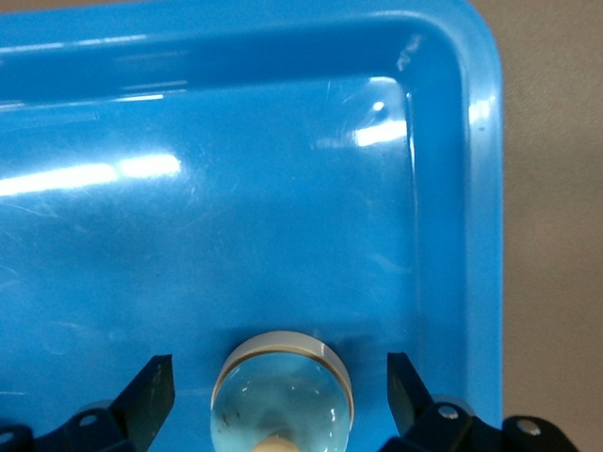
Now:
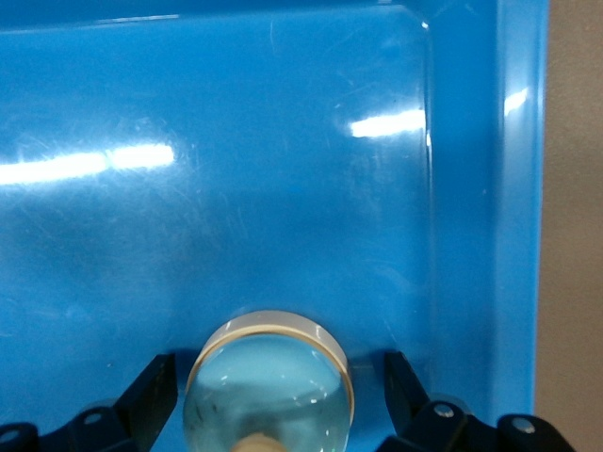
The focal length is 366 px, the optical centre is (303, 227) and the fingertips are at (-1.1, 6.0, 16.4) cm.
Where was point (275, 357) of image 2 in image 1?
[286, 372]
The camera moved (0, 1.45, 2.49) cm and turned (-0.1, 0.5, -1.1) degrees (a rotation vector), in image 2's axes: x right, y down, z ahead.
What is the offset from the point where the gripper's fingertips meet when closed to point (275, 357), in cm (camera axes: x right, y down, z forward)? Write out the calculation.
Match in image 1: (286, 372)
Lens distortion: small
Without the rotation = (286, 372) rotated by (0.1, -0.5, 1.1) degrees = (280, 371)
Shift in y = 371 - 357 = 14 px
Pixels from centre = 371 - 227 = 144 px
Depth = (focal length × move down - pixels from centre × move ahead) / shift = (366 × 1.45 - 144 × 2.49) / 14 = (530.7 - 358.56) / 14 = 172.14 / 14 = 12.3 cm
Right of the camera = (x - centre x) × depth / focal length = (275 - 303) × 12.3 / 366 = -0.9 cm
Down from the camera = (y - centre y) × depth / focal length = (357 - 227) × 12.3 / 366 = 4.4 cm
From the fingertips = (right, down, depth) - fingertips = (-0.9, 4.4, 12.3) - (-1.1, 6.0, 16.4) = (0.2, -1.6, -4.1) cm
Would closing now pinch that exact spot? no
